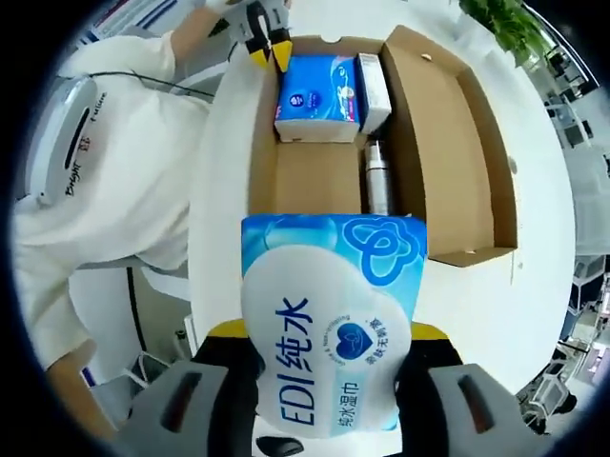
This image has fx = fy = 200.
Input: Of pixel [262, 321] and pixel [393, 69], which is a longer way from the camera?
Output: pixel [393, 69]
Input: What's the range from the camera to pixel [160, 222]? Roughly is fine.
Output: 0.25 m
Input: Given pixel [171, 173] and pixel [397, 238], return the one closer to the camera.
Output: pixel [397, 238]
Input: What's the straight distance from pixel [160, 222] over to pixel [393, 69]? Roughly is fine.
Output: 0.40 m
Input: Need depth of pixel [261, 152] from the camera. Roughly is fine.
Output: 0.18 m
